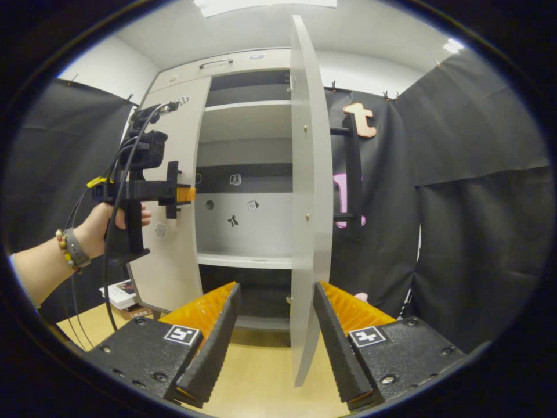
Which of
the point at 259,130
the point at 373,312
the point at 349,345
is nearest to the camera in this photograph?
the point at 349,345

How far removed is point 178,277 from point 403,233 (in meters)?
1.10

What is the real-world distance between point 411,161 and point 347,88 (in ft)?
2.20

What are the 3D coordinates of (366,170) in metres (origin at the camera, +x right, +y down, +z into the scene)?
(0.475, -0.234, 0.902)

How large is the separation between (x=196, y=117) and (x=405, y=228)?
3.725 feet

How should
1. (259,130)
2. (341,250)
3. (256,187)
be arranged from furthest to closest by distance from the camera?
1. (341,250)
2. (256,187)
3. (259,130)

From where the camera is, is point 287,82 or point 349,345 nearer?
point 349,345

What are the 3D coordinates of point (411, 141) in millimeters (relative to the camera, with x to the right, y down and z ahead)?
(785, -457, 830)

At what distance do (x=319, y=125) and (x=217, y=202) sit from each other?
65.8cm

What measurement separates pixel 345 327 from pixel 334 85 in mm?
1337

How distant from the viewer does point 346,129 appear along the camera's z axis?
0.17 m

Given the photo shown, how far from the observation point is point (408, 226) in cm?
88.4

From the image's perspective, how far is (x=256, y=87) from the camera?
1.628ft

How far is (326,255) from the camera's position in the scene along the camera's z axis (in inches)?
5.60

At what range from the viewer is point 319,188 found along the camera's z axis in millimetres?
140

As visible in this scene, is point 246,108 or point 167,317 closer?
point 167,317

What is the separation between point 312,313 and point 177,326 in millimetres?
121

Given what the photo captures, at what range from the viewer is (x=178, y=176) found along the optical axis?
39.7 centimetres

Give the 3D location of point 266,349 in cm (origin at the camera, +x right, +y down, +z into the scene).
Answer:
(-4.0, 54.5, 46.3)

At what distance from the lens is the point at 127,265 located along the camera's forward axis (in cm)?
42.3

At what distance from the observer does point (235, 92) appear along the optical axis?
0.51 m

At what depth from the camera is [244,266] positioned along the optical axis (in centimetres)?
44.1

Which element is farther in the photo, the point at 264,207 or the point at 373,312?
the point at 264,207
